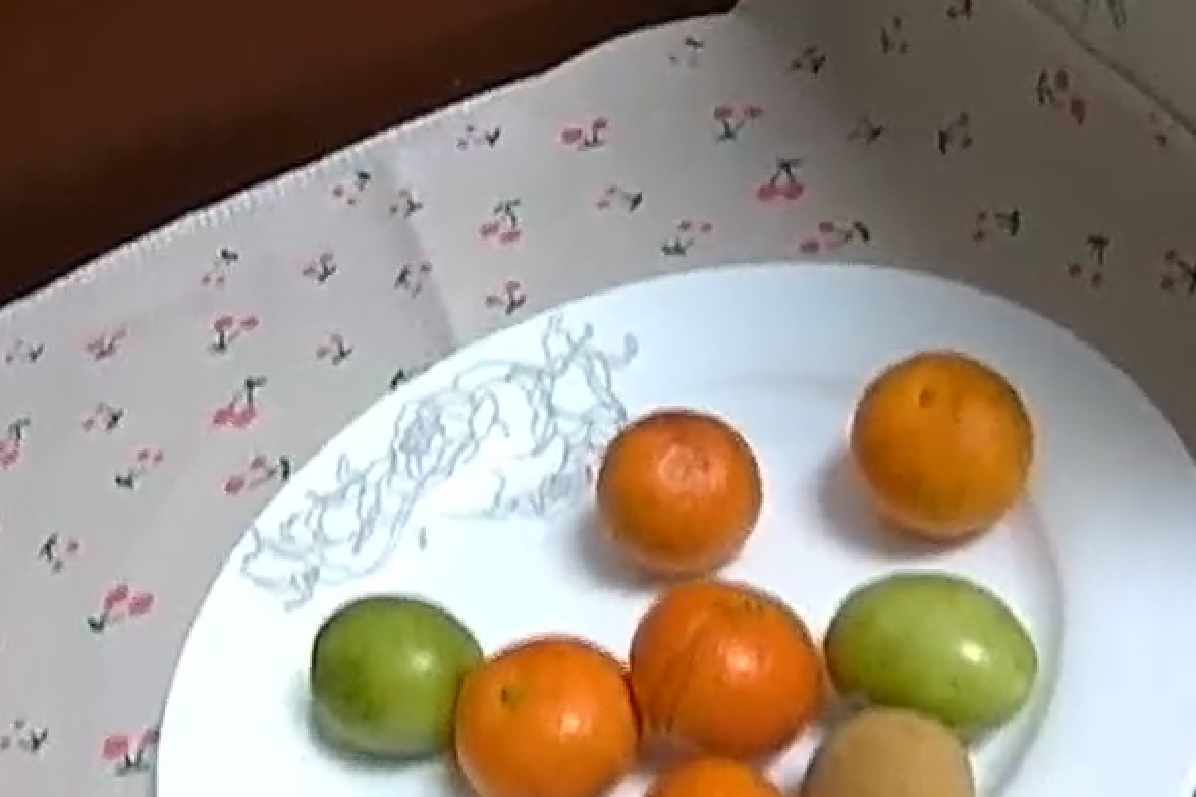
How long is the green fruit at column 928, row 643 in reality? I need it in centimeters. Just the number.

3.4

